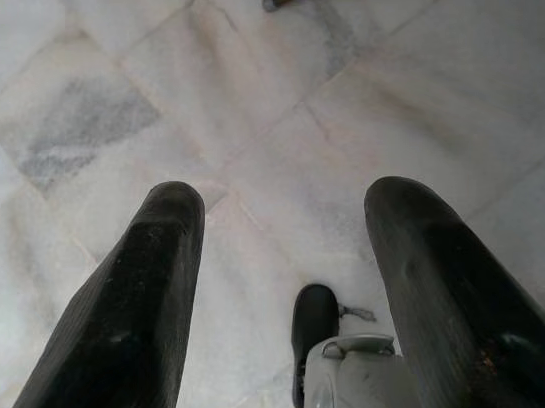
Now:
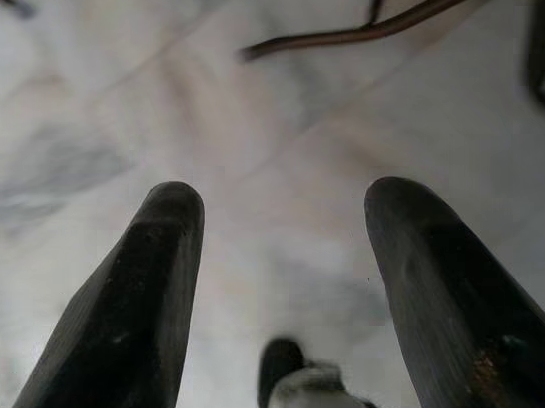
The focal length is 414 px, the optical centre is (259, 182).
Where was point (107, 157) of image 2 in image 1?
[136, 108]
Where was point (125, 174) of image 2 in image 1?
[155, 124]
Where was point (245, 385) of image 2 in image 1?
[280, 325]
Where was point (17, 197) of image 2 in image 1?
[50, 150]
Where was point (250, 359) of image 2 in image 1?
[284, 300]
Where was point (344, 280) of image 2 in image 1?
hidden
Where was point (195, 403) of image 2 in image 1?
[231, 343]
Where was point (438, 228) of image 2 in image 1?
on the gripper
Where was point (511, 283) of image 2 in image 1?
on the gripper
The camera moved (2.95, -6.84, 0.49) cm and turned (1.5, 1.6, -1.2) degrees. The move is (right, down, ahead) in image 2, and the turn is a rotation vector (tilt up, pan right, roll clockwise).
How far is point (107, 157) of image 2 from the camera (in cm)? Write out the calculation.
Same point in image 1: (136, 108)
Lens distortion: small
Corrected for the turn = (136, 108) rotated by (-1.5, -1.6, 1.2) degrees = (125, 116)
Disparity in y = 116 - 157 = -41 px
Pixels from centre = 116 - 182 = -66 px
Depth = (focal length * move down - pixels from centre * move ahead) / disparity = (414 * (-6.84) - (-66) * 0.49) / (-41) = (-2831.76 - (-32.34)) / (-41) = -2799.42 / (-41) = 68.3 cm
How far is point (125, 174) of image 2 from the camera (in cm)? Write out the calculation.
Same point in image 1: (155, 124)
Lens distortion: small
Corrected for the turn = (155, 124) rotated by (-1.5, -1.6, 1.2) degrees = (144, 132)
Disparity in y = 132 - 174 = -42 px
Pixels from centre = 132 - 182 = -50 px
Depth = (focal length * move down - pixels from centre * move ahead) / disparity = (414 * (-6.84) - (-50) * 0.49) / (-42) = (-2831.76 - (-24.5)) / (-42) = -2807.26 / (-42) = 66.8 cm
